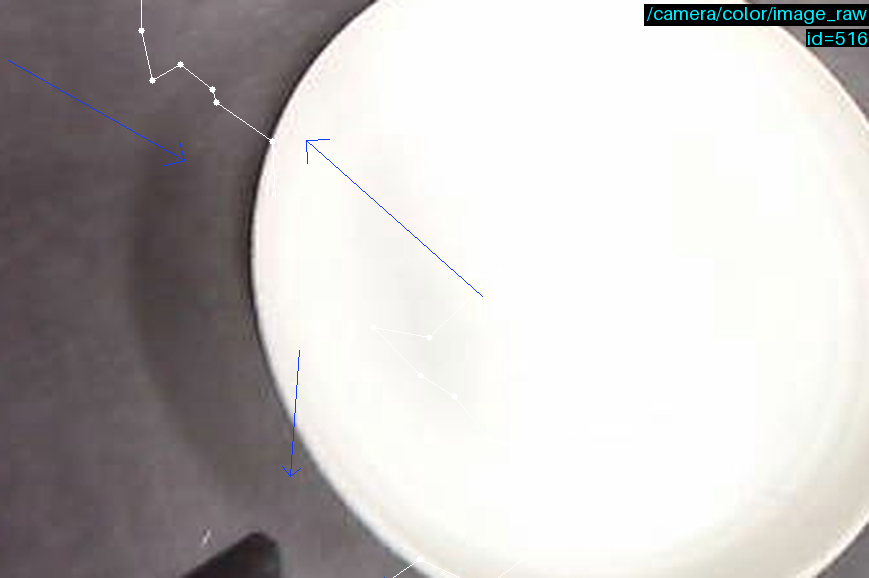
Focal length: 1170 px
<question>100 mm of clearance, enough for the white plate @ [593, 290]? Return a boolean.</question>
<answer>false</answer>
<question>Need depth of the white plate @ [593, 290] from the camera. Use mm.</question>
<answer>350</answer>
